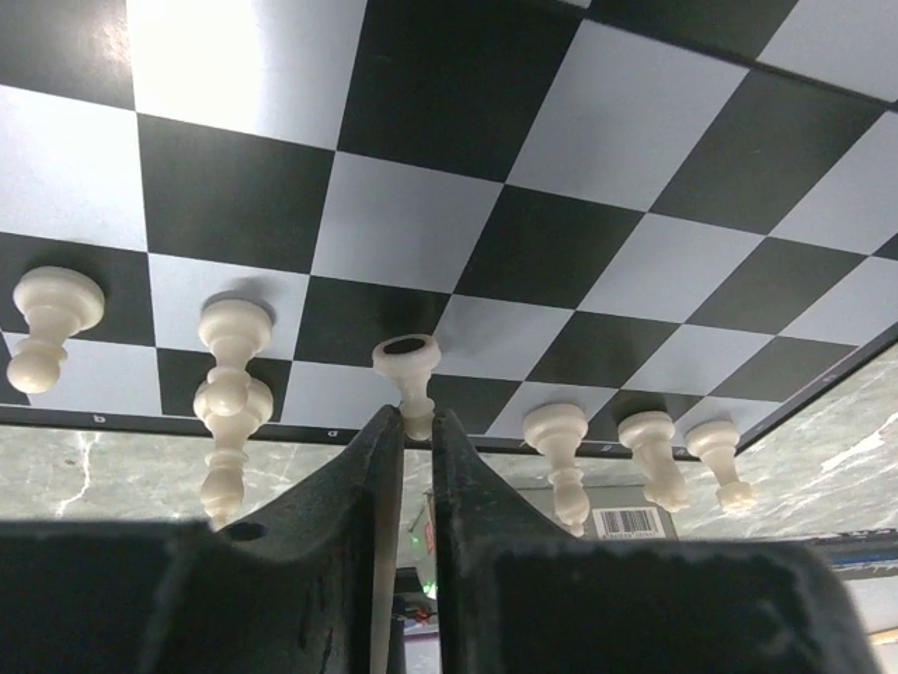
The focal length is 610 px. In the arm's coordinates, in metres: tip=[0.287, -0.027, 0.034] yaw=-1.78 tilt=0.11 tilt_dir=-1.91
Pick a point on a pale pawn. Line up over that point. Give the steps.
Pale pawn: pixel (58, 294)
Spot straight below the gripper: (414, 363)
Offset right in the picture ≈ -0.069 m
Offset up in the picture ≈ 0.042 m
Picture right, in the arm's axes = (cos(yaw), sin(yaw)) = (cos(-1.78), sin(-1.78)) = (-0.208, -0.978)
Picture up, in the arm's axes = (-sin(yaw), cos(yaw)) = (0.978, -0.208)
Move = offset right · picture right + offset up · picture up = -0.069 · (-0.208, -0.978) + 0.042 · (0.978, -0.208) = (0.055, 0.059) m
Target = tip + move = (0.287, -0.027) + (0.055, 0.059) = (0.342, 0.032) m
Length of the move = √(0.055² + 0.059²) = 0.081 m
Already lined up (within 0.02 m)? 0.081 ≥ 0.02, so no
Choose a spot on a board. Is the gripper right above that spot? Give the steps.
Board: pixel (669, 204)
Spot straight below the gripper: (414, 363)
Offset right in the picture ≈ 0.053 m
Offset up in the picture ≈ 0.050 m
Picture right, in the arm's axes = (cos(yaw), sin(yaw)) = (cos(-1.78), sin(-1.78)) = (-0.208, -0.978)
Picture up, in the arm's axes = (-sin(yaw), cos(yaw)) = (0.978, -0.208)
Move = offset right · picture right + offset up · picture up = 0.053 · (-0.208, -0.978) + 0.050 · (0.978, -0.208) = (0.038, -0.062) m
Target = tip + move = (0.287, -0.027) + (0.038, -0.062) = (0.325, -0.089) m
Length of the move = √(0.038² + (-0.062)²) = 0.073 m
Lined up (within 0.02 m)? 0.073 ≥ 0.02, so no
